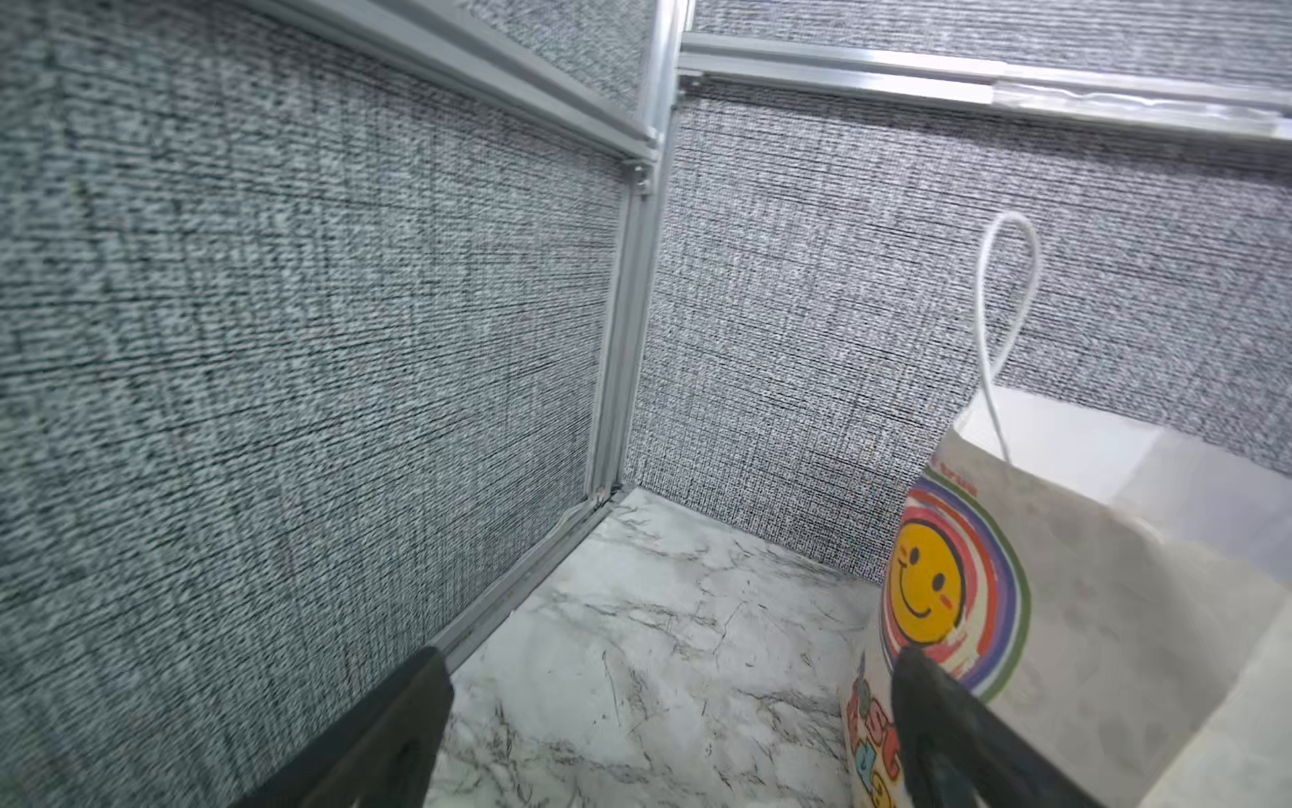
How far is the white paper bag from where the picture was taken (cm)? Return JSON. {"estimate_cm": 15.0}
